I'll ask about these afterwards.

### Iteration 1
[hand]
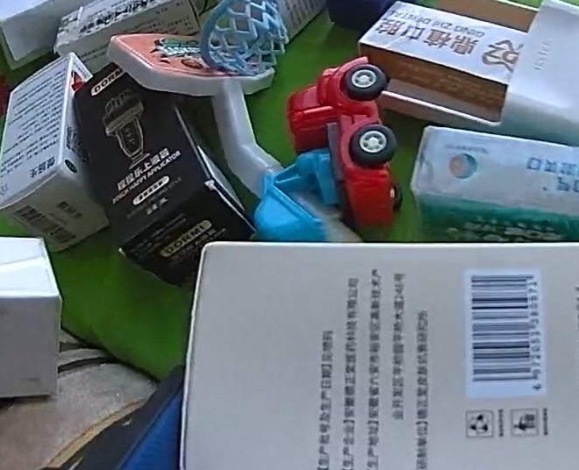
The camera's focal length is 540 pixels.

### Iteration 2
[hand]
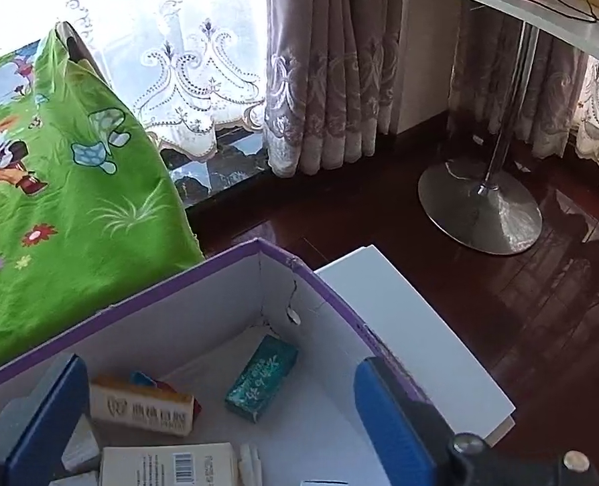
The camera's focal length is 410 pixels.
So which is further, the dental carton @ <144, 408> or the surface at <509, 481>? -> the dental carton @ <144, 408>
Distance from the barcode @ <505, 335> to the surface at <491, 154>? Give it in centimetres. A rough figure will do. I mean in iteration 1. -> 7 cm
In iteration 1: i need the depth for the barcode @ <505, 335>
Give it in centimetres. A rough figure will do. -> 9 cm
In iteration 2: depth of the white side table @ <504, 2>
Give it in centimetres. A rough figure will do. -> 55 cm
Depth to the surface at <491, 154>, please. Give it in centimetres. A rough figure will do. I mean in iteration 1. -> 15 cm
